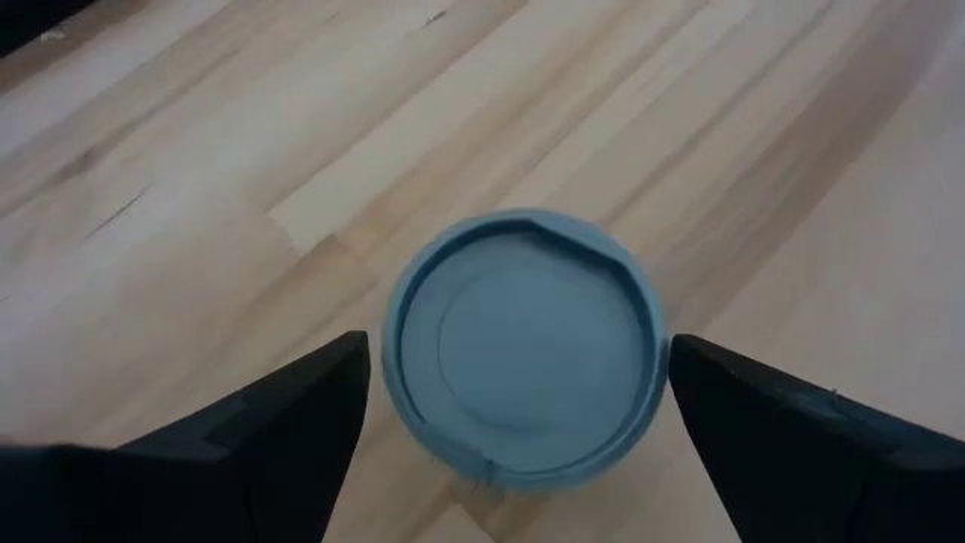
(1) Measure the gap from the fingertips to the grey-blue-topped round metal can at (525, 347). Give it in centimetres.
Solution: 0.4 cm from the fingertips.
